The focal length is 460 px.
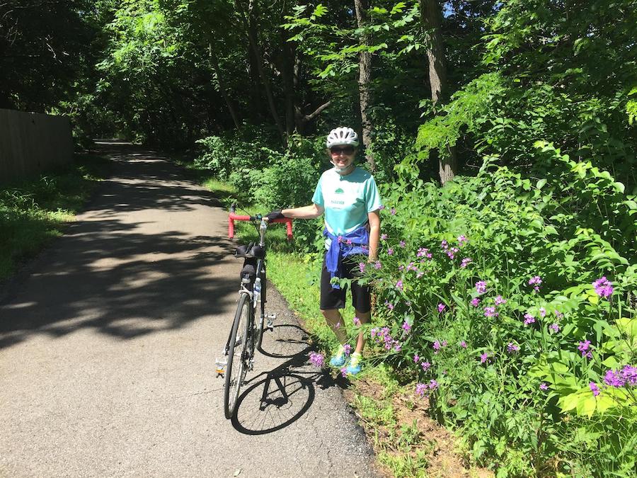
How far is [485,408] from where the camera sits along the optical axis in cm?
252

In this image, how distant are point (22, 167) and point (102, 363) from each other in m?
13.3

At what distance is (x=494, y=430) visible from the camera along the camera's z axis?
2604 millimetres

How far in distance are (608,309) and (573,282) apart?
2.18 feet

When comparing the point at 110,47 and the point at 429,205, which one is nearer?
the point at 429,205

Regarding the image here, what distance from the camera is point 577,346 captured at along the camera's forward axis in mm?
2443

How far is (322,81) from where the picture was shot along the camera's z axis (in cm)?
981

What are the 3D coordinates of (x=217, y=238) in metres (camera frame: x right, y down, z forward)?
(-1.87, -0.01, 8.58)

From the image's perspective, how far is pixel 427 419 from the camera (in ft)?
10.3

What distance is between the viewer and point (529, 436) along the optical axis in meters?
2.39

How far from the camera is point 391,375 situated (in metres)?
3.61

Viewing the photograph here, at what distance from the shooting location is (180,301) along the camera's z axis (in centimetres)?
548

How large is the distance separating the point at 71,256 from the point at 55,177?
8.78 metres

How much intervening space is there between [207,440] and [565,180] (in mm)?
3358

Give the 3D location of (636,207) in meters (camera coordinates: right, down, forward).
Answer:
(1.85, -0.18, 2.69)

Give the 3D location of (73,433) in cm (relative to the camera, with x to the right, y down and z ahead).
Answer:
(-162, 128, 306)

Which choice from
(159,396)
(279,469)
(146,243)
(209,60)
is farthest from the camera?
(209,60)

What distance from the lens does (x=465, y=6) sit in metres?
8.38

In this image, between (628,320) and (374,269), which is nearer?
(628,320)

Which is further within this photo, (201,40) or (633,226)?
(201,40)

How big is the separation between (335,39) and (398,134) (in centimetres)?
352

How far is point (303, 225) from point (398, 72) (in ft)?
9.24

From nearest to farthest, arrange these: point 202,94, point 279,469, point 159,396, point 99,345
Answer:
point 279,469
point 159,396
point 99,345
point 202,94
